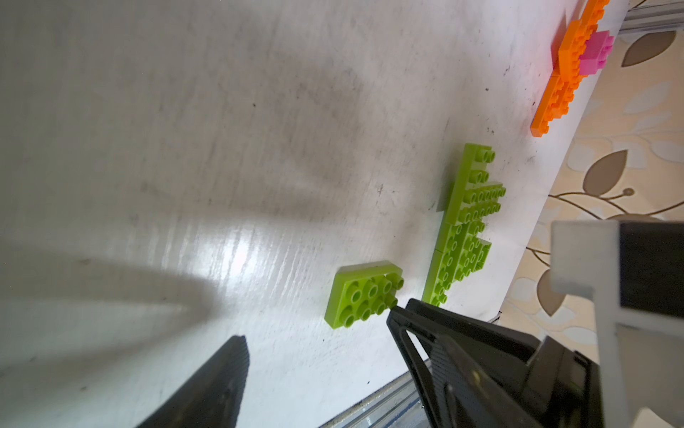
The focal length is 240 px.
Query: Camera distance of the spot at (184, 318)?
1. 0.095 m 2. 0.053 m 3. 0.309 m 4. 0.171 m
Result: 1. 0.095 m
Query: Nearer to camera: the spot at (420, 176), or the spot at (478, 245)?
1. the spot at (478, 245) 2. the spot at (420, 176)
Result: 2. the spot at (420, 176)
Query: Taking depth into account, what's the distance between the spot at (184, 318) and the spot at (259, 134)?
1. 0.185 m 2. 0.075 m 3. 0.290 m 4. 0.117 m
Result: 2. 0.075 m
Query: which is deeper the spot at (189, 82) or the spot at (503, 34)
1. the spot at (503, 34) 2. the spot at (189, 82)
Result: 1. the spot at (503, 34)
